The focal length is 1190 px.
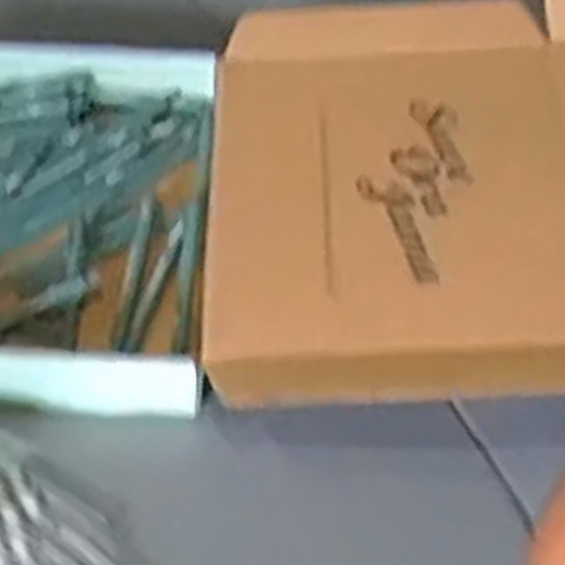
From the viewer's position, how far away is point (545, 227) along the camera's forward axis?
0.774 metres

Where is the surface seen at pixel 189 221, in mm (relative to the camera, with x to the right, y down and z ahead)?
(-66, -43, 835)

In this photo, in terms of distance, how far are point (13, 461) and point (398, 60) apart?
0.404 metres

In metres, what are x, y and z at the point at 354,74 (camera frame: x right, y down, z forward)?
(0.054, -0.157, 0.887)

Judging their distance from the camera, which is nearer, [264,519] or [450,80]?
[264,519]

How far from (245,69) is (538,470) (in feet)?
1.247

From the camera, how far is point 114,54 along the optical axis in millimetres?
927

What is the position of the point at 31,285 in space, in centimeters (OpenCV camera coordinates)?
(-17.2, 0.2, 81.2)

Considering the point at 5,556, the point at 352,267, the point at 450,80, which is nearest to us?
the point at 5,556

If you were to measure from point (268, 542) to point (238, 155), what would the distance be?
0.951ft

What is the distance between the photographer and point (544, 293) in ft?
2.429

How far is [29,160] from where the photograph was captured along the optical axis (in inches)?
34.56

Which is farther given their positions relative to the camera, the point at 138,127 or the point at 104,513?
the point at 138,127

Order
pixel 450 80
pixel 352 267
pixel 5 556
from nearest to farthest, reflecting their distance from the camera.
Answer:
1. pixel 5 556
2. pixel 352 267
3. pixel 450 80

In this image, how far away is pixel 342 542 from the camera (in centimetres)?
71.3

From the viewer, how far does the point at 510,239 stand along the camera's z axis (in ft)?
2.528

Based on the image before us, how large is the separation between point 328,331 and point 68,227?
20.7cm

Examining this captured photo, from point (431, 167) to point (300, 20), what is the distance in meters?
0.194

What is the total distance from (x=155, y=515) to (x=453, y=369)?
199mm

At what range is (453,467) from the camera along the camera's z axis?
732mm

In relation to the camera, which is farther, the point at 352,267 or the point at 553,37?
the point at 553,37

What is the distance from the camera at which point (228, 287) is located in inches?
31.41

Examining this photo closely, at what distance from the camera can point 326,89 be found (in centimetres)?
87.4
